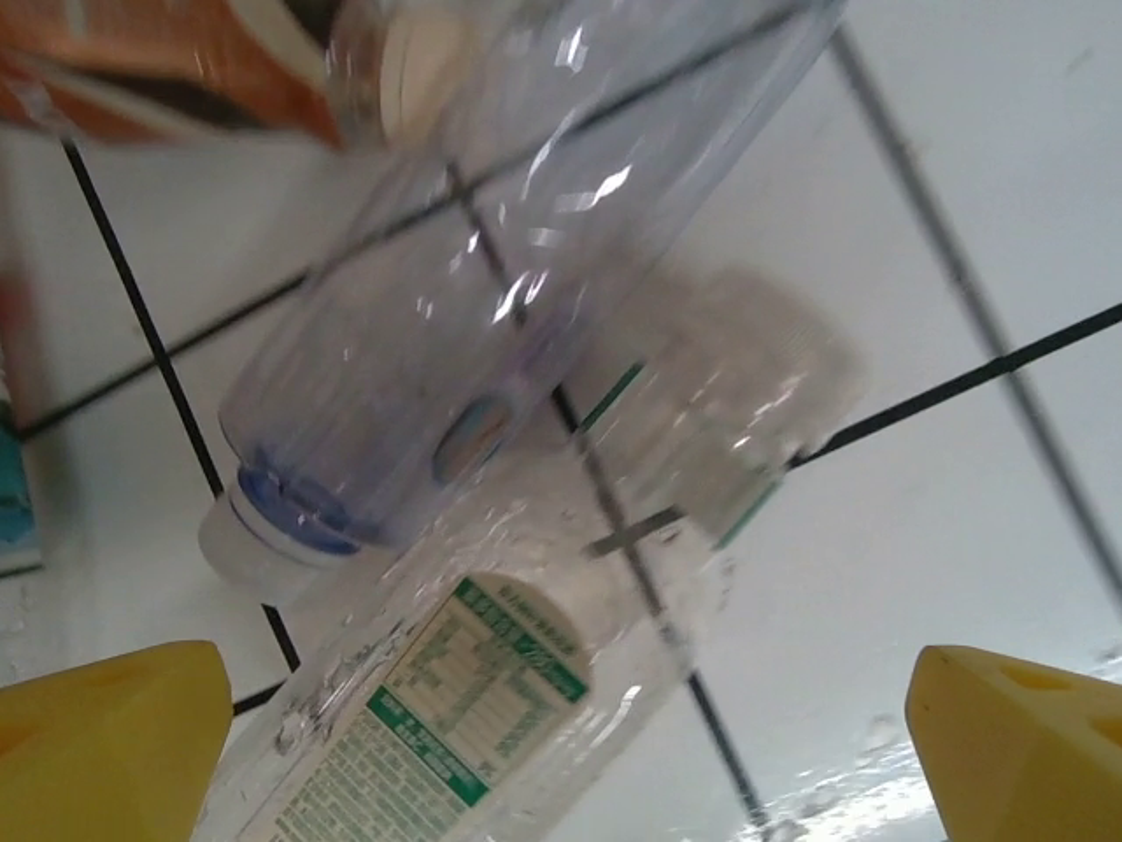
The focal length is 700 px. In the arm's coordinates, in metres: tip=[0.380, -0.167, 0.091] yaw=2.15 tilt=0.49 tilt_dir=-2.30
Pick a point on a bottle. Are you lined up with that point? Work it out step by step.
Bottle: pixel (500, 665)
Where the gripper would land: (588, 623)
Offset right in the image: about -0.016 m
Offset up in the image: about -0.008 m
Image right, in the arm's axes = (cos(yaw), sin(yaw)) = (cos(2.15), sin(2.15)) = (-0.547, 0.837)
Image up, in the arm's axes = (-sin(yaw), cos(yaw)) = (-0.837, -0.547)
Move = offset right * image right + offset up * image up = -0.016 * (-0.547, 0.837) + (-0.008) * (-0.837, -0.547) = (0.015, -0.009) m
New position = tip + move = (0.380, -0.167) + (0.015, -0.009) = (0.395, -0.176) m
Length of the move = sqrt(0.015^2 + (-0.009)^2) = 0.017 m
Lined up (within 0.02 m)? 0.017 < 0.02, so yes
